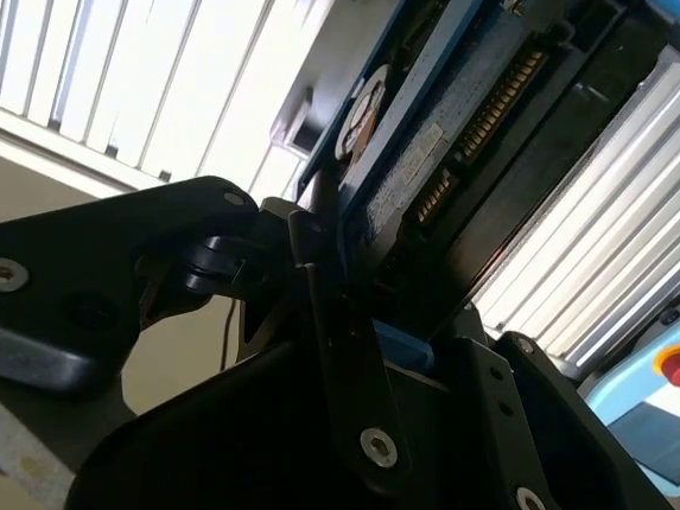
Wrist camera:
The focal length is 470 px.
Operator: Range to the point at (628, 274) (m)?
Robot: 0.404
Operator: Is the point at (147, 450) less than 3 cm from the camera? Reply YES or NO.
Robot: NO.
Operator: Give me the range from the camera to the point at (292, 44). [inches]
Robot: 11.9
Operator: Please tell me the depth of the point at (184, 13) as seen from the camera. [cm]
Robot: 29.3
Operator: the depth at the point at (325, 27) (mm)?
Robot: 292
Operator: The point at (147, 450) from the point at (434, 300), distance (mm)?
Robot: 69
